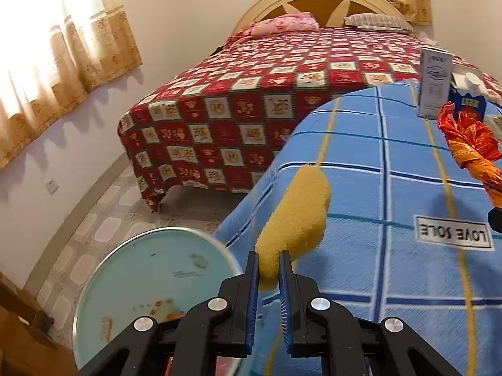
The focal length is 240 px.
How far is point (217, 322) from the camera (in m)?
0.069
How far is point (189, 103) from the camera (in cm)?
72.0
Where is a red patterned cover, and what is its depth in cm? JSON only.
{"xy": [214, 127], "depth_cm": 77.0}
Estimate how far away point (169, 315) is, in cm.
33.6
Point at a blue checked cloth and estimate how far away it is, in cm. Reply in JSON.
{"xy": [369, 264], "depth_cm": 17.2}
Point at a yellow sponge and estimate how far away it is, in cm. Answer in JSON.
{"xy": [296, 225], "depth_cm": 12.7}
